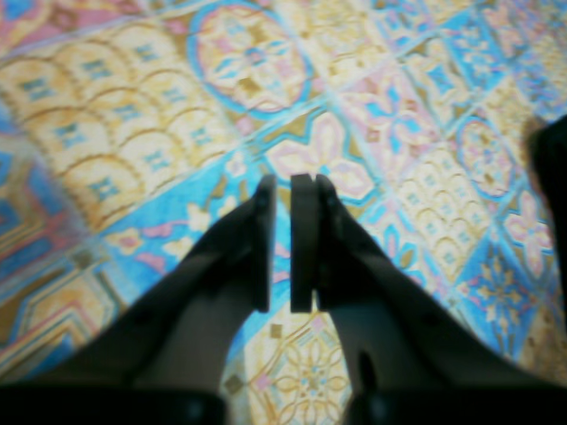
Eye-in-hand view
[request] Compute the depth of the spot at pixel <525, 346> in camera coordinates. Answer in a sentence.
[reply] Measured from the camera, the spot at pixel <525, 346> is 0.276 m away.
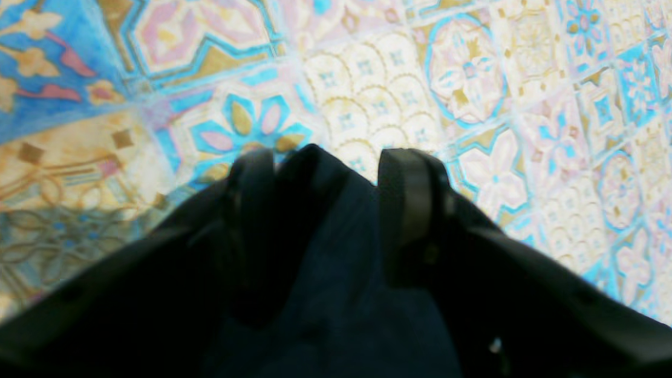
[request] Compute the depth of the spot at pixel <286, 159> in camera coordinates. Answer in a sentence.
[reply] Measured from the camera, the spot at pixel <286, 159> is 0.180 m away.
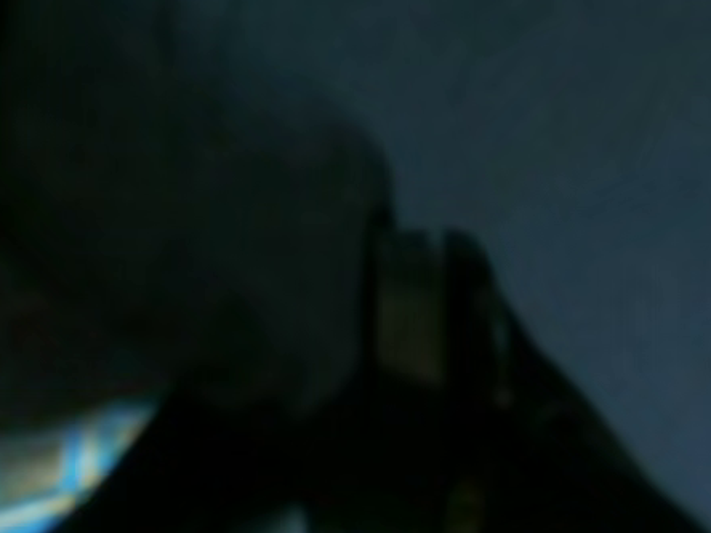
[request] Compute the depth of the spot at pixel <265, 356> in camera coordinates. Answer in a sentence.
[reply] Measured from the camera, the spot at pixel <265, 356> is 0.094 m away.
